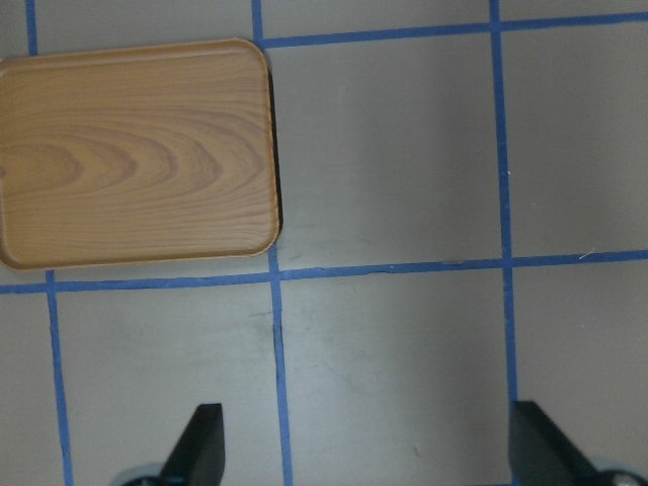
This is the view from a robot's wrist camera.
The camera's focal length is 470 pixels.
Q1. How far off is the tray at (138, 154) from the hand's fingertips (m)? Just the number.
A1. 0.423

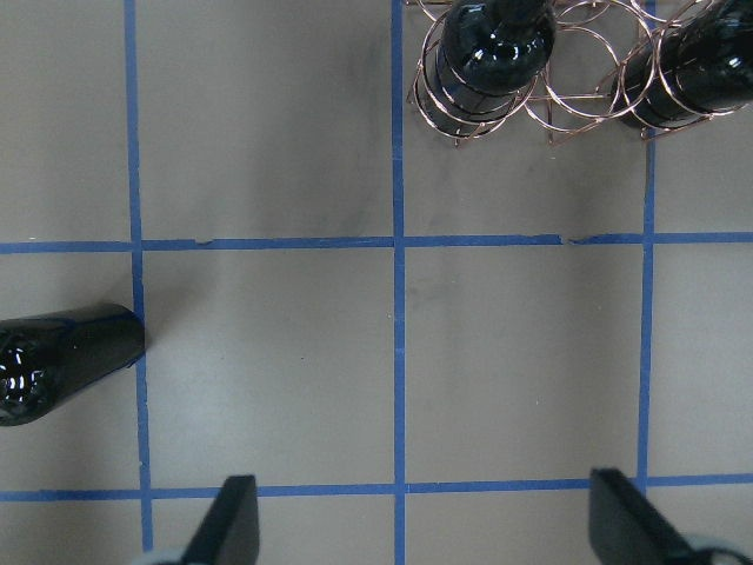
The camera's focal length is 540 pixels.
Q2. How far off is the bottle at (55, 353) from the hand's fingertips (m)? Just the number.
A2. 0.316

